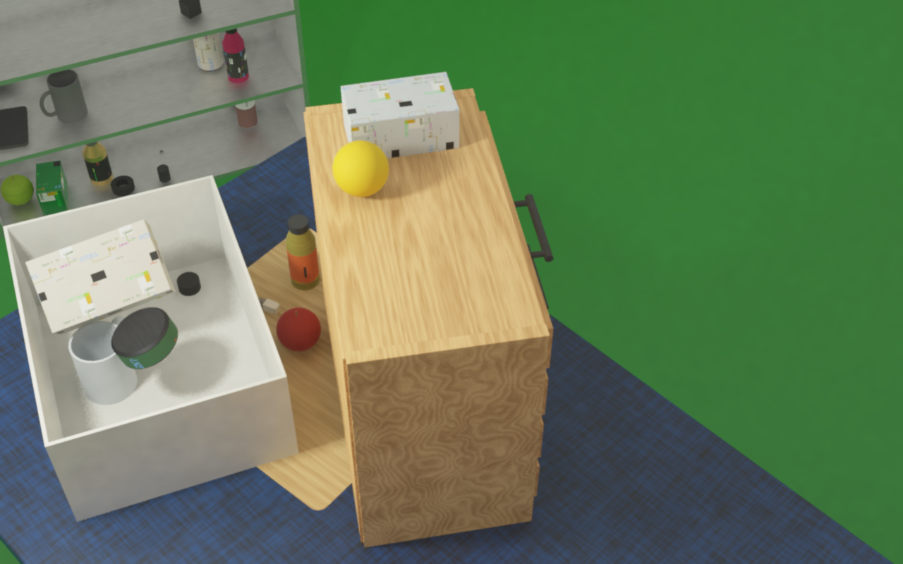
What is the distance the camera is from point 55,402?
1.701 meters

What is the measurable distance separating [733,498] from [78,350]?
91.6cm

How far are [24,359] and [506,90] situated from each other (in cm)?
197.3

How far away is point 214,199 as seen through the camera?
180.1 centimetres

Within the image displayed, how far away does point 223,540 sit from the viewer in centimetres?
156.7

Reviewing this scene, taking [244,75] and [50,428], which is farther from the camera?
[244,75]

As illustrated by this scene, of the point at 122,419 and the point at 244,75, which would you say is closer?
the point at 122,419

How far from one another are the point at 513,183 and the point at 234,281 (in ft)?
4.744

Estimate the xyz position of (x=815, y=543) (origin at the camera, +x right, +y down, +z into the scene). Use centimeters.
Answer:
(46.9, 33.7, 156.7)

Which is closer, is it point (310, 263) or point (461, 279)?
point (461, 279)

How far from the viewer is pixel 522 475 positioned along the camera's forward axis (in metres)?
1.504

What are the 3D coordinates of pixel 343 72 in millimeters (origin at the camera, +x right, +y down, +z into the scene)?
(-313, -604, 3510)

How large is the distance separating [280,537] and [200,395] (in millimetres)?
262

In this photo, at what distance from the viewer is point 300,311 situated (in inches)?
68.99

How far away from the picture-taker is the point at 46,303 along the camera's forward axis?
5.371 feet

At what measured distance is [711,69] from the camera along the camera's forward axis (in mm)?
3526

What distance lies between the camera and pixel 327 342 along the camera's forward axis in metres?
1.791

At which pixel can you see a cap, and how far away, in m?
[188, 283], 1.840 m
